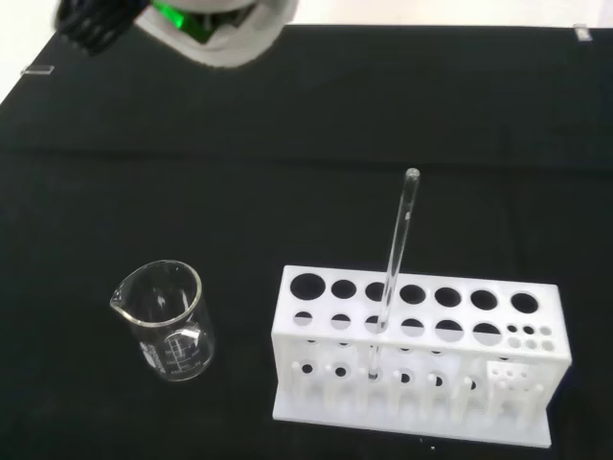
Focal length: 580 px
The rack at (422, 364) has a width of 5.2 inches.
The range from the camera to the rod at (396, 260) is 15.8 inches.
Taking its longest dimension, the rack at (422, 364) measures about 8.9 inches.
